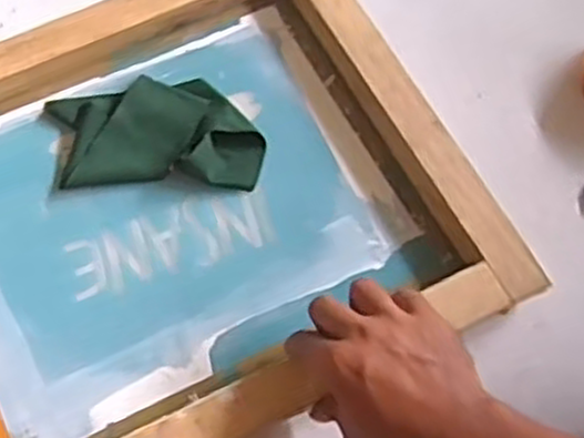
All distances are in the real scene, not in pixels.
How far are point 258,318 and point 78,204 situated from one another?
0.563ft

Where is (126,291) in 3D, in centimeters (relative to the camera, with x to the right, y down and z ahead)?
(-13.0, 5.7, 64.2)

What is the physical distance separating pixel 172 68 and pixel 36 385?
11.47 inches

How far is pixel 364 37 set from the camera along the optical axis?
2.305 ft

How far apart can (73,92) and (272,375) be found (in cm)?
28.8

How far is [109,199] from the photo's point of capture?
66.2 centimetres

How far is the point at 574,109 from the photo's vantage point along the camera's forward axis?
72.7cm

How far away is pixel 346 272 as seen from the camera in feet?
2.192

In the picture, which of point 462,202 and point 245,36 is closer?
point 462,202

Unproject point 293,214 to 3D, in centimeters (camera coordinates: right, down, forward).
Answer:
(-0.1, -0.4, 68.1)

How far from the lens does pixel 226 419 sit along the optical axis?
0.597m

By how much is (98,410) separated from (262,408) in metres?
0.124

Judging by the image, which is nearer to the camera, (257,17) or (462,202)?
(462,202)

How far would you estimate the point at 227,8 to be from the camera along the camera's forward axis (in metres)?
0.709

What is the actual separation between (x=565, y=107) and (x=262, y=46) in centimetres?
25.8

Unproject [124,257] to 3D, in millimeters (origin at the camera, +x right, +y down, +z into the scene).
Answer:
(-133, 31, 649)

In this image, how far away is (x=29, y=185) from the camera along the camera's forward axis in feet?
2.162

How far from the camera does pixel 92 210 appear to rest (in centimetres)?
65.8

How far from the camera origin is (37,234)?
64.7cm

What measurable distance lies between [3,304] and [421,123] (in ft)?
1.181
